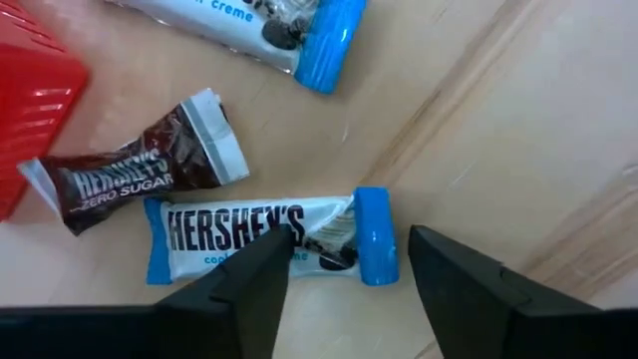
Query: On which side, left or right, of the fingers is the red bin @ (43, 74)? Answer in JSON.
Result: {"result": "left"}
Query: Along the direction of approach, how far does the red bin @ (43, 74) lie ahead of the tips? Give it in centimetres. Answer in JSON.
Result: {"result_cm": 1.6}
